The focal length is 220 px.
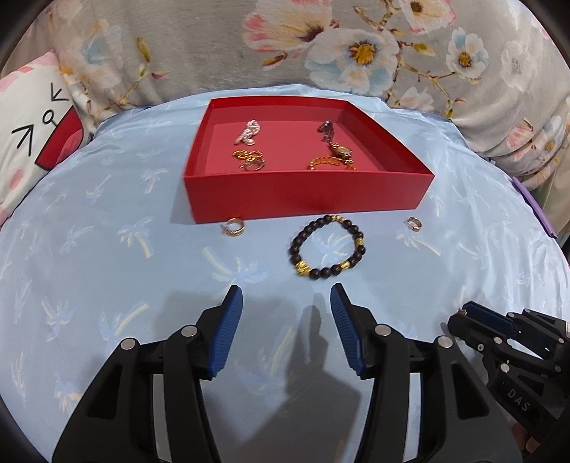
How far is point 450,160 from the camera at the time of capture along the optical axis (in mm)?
340

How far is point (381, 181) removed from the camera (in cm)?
17.9

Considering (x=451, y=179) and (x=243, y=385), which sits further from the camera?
(x=451, y=179)

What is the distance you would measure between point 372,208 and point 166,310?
0.200 meters

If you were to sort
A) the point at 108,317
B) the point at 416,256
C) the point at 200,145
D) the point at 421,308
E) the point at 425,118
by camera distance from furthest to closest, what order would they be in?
the point at 425,118 → the point at 200,145 → the point at 416,256 → the point at 421,308 → the point at 108,317

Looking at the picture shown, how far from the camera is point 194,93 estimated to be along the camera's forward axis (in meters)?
0.395

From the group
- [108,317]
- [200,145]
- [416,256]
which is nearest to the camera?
[108,317]

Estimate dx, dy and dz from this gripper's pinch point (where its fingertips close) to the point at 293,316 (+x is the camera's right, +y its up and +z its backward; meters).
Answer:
(0.005, -0.019, -0.001)

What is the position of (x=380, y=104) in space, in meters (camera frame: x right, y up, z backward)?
(0.238, 0.319, -0.445)

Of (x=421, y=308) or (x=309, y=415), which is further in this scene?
(x=421, y=308)

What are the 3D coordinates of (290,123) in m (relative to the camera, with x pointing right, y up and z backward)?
(0.009, 0.182, -0.339)

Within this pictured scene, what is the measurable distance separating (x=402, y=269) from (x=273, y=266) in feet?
0.352

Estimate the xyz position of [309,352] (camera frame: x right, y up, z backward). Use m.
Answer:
(0.014, -0.072, -0.116)

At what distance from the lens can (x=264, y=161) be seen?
244mm

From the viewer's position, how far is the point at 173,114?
0.337 metres

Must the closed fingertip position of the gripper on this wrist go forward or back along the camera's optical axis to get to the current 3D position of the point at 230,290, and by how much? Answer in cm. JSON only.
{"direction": "back", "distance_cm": 2.3}

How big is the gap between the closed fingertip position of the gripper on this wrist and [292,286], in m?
0.018

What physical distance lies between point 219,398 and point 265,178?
0.148 meters

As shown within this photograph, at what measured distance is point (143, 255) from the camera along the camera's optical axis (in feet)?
0.490

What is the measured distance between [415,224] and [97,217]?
0.342 metres

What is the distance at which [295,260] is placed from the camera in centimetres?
15.8

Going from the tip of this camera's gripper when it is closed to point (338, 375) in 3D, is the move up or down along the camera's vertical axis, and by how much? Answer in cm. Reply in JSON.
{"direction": "down", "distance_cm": 5.0}

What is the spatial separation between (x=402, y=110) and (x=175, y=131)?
55.2 centimetres

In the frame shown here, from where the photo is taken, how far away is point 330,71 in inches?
15.42

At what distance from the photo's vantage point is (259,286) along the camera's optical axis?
0.145 m

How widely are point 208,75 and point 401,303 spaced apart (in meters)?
0.519

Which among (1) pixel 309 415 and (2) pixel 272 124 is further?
(2) pixel 272 124
